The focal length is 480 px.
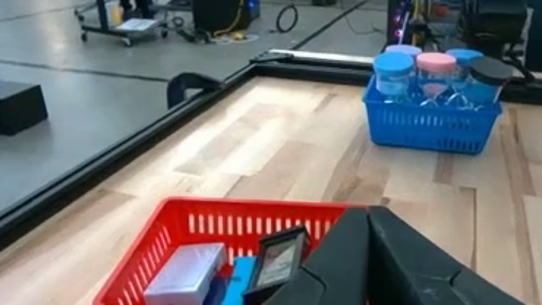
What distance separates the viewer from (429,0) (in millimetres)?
1092

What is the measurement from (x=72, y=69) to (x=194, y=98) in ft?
11.08

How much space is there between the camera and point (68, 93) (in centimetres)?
324.9

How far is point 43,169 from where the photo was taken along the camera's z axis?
7.571 ft

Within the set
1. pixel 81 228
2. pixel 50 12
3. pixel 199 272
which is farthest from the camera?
pixel 50 12

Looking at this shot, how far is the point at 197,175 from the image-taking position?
0.50 meters

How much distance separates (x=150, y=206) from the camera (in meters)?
0.45

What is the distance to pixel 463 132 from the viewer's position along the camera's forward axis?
1.652ft

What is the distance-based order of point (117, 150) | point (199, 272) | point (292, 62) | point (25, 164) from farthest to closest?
point (25, 164) → point (292, 62) → point (117, 150) → point (199, 272)

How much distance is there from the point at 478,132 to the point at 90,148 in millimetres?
2305

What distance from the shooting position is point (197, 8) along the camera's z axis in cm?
429.0

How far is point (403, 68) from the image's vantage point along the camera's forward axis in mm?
495

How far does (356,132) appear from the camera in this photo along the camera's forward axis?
581 millimetres

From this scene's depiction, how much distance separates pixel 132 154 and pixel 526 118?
0.50 meters

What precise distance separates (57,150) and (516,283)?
2502 mm

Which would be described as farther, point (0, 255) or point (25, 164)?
point (25, 164)

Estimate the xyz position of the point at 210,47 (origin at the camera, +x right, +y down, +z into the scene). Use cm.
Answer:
(-51.8, -91.5, 420.0)

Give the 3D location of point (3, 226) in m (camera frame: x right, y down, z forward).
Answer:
(-0.211, 0.059, 0.402)

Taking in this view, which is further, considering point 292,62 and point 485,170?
point 292,62

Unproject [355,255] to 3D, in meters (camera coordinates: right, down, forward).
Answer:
(0.014, 0.017, 0.078)

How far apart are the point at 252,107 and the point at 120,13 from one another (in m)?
4.25

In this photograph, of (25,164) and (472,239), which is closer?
(472,239)

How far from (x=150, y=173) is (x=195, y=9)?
403.8 cm
